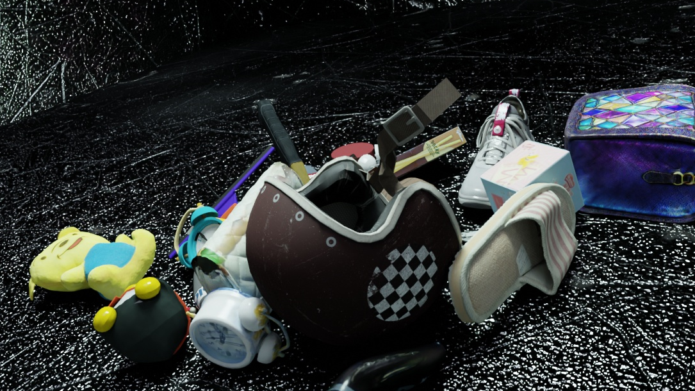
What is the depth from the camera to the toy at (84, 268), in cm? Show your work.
Edges: (31, 263), (152, 263)
True span parallel to the image plane ≈ 19.0 cm
Span in the image = 152 - 31 = 121 px
Focal length ≈ 590 px
Distance = focal length · true span / span in the image = 590 · 19.0 / 121 = 92.6 cm
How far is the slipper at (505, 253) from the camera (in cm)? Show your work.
Edges: (561, 186), (462, 320)
True span parallel to the image plane ≈ 19.2 cm
Span in the image = √((561 - 462)² + (320 - 186)²) = 167 px
Distance = focal length · true span / span in the image = 590 · 19.2 / 167 = 67.8 cm
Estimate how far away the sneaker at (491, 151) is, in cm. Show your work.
Edges: (522, 102), (460, 204)
True span parallel to the image plane ≈ 18.8 cm
Span in the image = √((522 - 460)² + (204 - 102)²) = 119 px
Distance = focal length · true span / span in the image = 590 · 18.8 / 119 = 93.2 cm
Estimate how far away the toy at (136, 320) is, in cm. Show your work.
Edges: (114, 348), (177, 293)
True span parallel to the image plane ≈ 10.3 cm
Span in the image = √((177 - 114)² + (348 - 293)²) = 84 px
Distance = focal length · true span / span in the image = 590 · 10.3 / 84 = 72.3 cm
